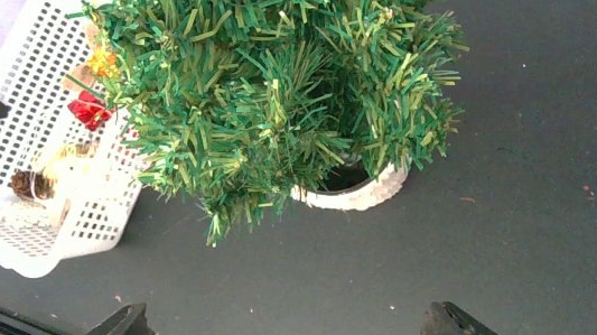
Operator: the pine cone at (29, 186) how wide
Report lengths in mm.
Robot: 38
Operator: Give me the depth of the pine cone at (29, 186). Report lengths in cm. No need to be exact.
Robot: 59
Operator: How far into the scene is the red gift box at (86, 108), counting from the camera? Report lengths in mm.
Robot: 578
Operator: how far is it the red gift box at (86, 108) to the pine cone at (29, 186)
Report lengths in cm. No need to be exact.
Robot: 13
